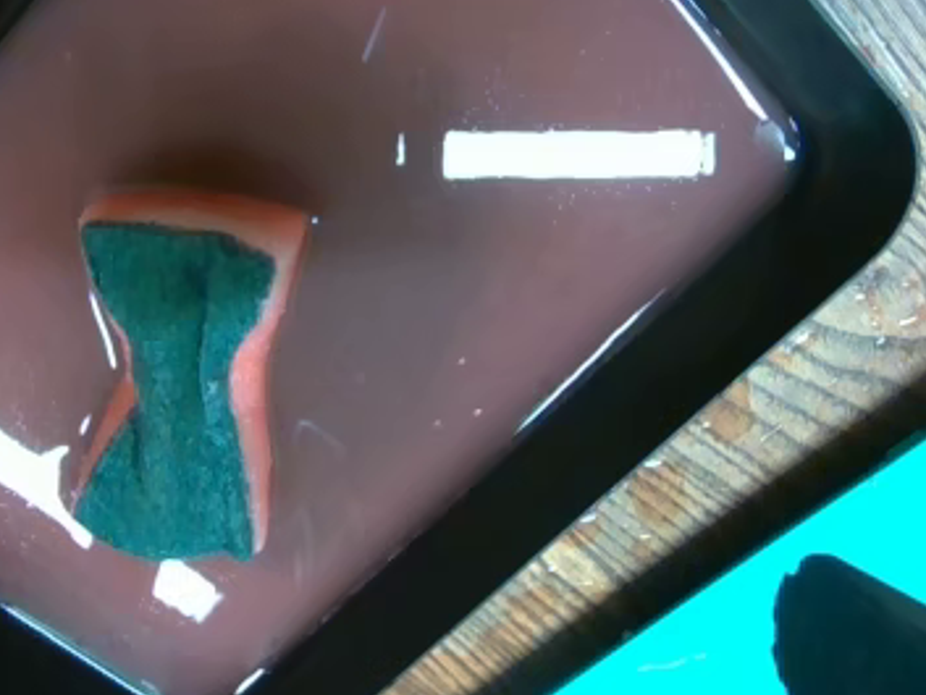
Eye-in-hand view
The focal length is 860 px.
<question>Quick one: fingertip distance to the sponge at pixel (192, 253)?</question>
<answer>Around 11.4 centimetres.</answer>
